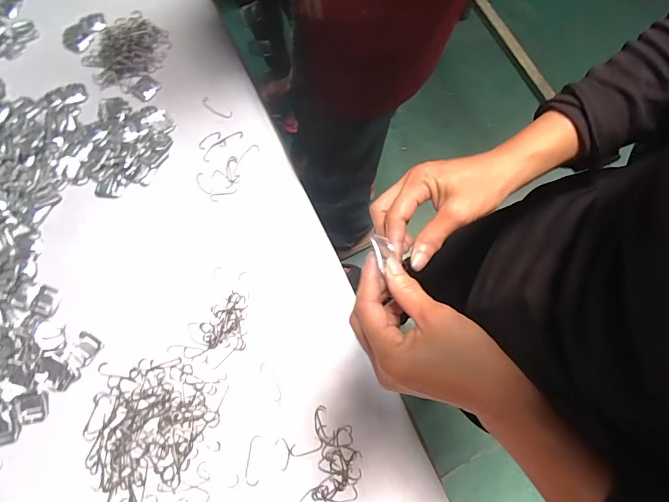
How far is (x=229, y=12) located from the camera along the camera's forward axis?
0.55 m

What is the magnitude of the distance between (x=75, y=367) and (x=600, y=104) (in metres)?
0.55

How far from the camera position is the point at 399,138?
1.35 m

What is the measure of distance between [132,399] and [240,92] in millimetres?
394

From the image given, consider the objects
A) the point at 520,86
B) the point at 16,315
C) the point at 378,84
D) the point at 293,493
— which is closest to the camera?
the point at 293,493

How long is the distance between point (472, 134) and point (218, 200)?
1.11 meters

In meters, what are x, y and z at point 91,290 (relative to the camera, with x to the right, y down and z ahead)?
(-0.284, 0.046, 0.450)

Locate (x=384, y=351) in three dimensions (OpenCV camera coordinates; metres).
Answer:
(0.031, 0.062, 0.239)

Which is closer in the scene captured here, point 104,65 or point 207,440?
point 207,440

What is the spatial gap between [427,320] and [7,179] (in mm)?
526

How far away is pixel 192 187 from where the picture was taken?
0.48 meters

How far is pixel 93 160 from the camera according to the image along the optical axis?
48.2cm

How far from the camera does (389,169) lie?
1.38 metres

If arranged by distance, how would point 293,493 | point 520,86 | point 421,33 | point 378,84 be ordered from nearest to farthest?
point 293,493 < point 421,33 < point 378,84 < point 520,86

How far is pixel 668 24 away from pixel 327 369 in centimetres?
41.3

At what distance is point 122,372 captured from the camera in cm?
41.7

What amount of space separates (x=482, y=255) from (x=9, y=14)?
73.8cm

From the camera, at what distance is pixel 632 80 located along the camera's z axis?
28.2 cm

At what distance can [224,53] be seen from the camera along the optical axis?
0.53 m

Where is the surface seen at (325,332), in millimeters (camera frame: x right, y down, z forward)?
(-10, 91, 428)

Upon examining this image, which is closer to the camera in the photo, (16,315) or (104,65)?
(16,315)

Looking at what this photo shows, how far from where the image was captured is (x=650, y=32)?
29.3 cm

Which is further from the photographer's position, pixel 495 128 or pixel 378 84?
pixel 495 128
